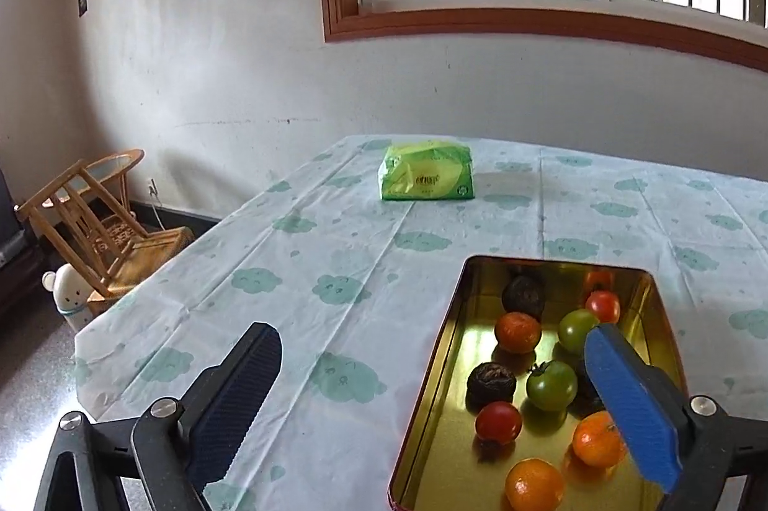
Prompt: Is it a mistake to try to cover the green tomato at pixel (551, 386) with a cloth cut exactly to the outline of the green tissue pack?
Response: no

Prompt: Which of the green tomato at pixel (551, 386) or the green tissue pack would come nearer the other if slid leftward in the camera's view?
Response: the green tomato

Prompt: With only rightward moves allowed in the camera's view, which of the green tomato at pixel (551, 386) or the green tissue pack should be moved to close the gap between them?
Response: the green tissue pack

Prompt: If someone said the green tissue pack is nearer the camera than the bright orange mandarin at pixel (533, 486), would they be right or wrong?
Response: wrong

